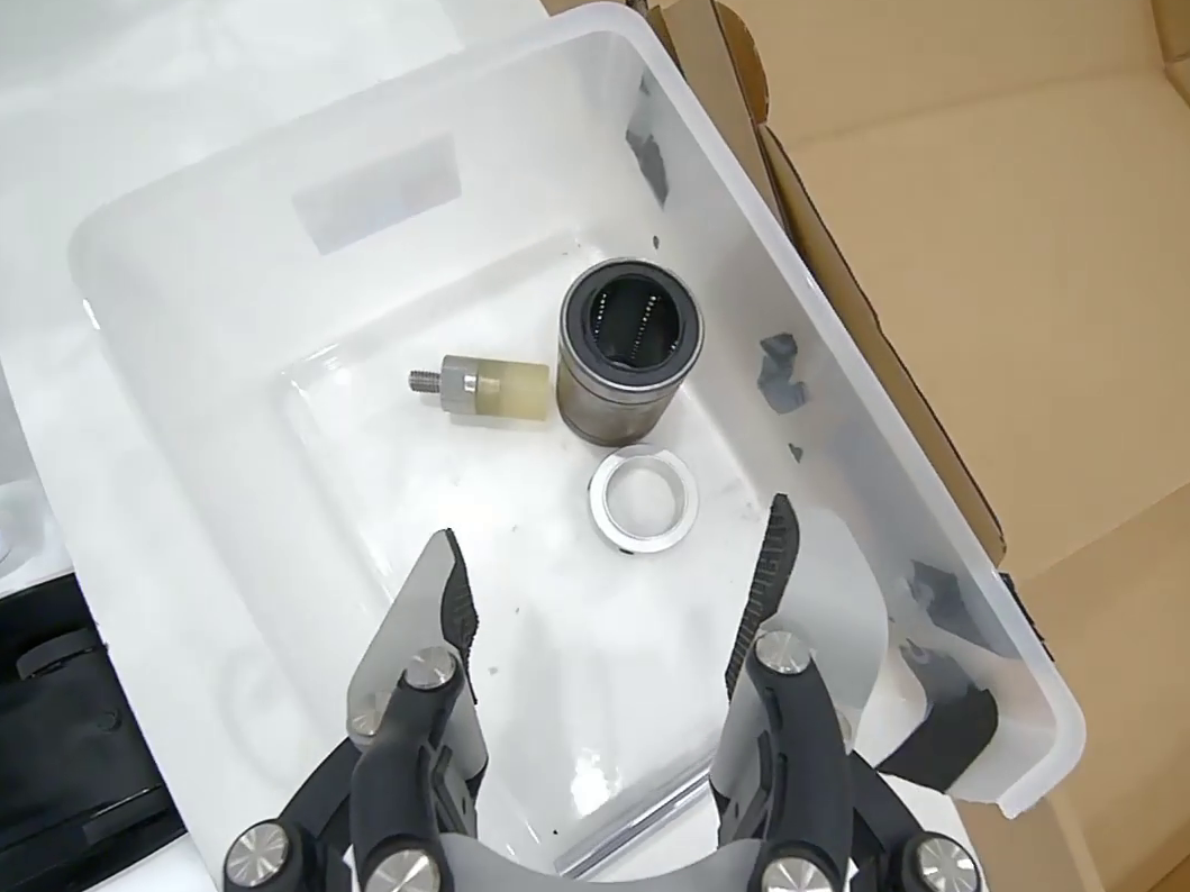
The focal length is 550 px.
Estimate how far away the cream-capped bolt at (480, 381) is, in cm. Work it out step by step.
Physical size ≈ 2.4 cm
Opposite edges: (478, 415), (483, 359)
Apparent size = sqrt((483 - 478)^2 + (415 - 359)^2) = 56 px
Distance = focal length * physical size / apparent size = 550 * 2.4 / 56 = 23.6 cm
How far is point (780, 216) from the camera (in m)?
0.184
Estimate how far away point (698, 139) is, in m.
0.182
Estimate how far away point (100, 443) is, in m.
0.237
